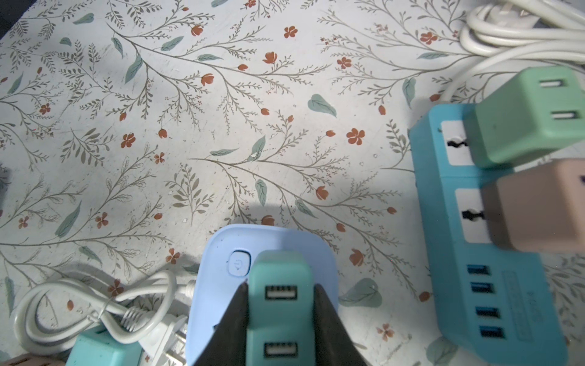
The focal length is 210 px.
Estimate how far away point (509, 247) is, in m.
0.119
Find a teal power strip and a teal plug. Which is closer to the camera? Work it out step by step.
Teal power strip: pixel (496, 314), depth ≈ 12.2 cm
Teal plug: pixel (281, 331), depth ≈ 7.7 cm
Depths: 7.7 < 12.2
Closer to the camera: teal plug
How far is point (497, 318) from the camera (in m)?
0.120
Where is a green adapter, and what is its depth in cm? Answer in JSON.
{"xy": [506, 145], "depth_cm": 11.9}
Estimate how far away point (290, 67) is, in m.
0.223
